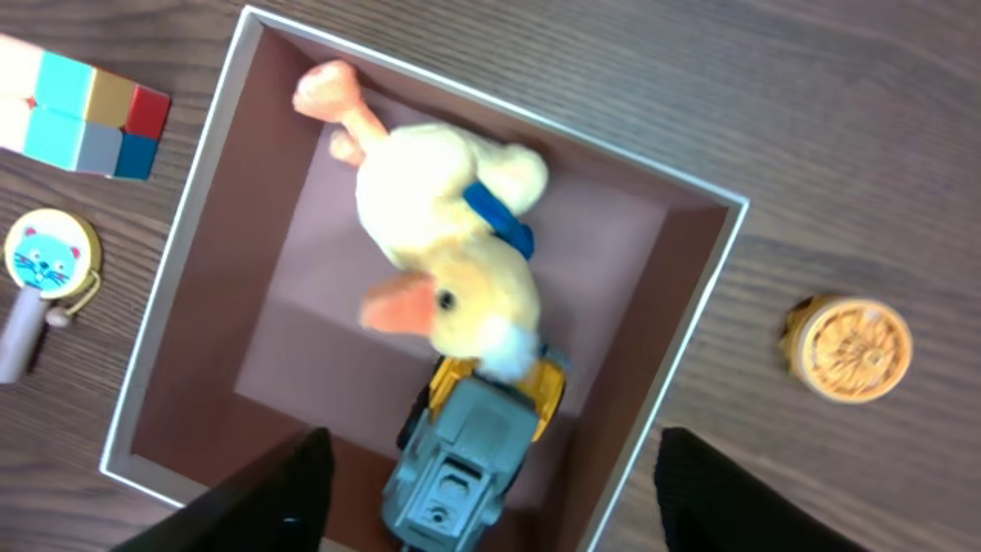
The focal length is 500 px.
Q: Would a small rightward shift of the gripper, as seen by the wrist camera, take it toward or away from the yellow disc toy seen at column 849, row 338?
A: Toward
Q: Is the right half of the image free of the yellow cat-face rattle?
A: Yes
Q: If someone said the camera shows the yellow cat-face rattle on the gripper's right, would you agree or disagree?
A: Disagree
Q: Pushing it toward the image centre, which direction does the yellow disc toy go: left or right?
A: Left
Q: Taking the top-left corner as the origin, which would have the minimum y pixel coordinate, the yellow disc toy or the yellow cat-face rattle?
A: The yellow cat-face rattle
